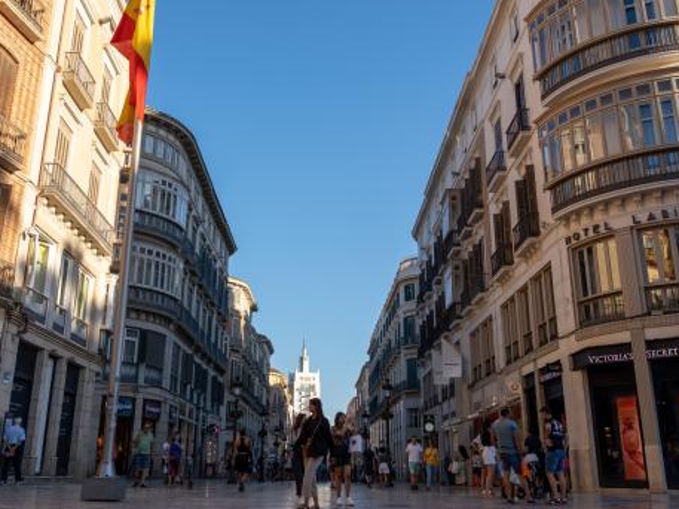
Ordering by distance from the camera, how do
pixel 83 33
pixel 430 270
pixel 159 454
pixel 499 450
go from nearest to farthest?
pixel 499 450
pixel 83 33
pixel 159 454
pixel 430 270

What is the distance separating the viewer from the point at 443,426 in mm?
39670

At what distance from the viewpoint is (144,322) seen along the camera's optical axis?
35453mm

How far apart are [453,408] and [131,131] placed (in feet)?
87.3

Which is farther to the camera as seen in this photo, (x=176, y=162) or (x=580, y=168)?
(x=176, y=162)

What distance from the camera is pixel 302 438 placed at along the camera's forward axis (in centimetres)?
1162

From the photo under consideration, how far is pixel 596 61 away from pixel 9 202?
17499mm

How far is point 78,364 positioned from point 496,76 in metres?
20.0

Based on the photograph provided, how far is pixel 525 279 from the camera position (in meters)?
25.2

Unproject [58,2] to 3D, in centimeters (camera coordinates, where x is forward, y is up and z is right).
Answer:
(2174, 808, -898)

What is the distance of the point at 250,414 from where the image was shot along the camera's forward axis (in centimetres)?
7555

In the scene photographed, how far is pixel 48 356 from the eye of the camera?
859 inches

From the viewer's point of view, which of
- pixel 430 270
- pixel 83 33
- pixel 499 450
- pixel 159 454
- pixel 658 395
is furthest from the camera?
pixel 430 270

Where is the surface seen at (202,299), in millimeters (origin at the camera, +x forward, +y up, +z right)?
(47117, -3065, -9398)

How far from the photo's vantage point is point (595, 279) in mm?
20315

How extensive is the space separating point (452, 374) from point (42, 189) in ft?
50.7

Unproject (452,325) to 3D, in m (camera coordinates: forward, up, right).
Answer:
(36.98, -3.79, 5.98)

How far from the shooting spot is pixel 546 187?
22.2 meters

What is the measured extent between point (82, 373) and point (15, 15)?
41.4ft

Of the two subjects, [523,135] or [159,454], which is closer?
[523,135]

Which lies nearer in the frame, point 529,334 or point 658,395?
point 658,395

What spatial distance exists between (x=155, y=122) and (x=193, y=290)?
11132 millimetres

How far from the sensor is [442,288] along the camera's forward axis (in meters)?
41.7
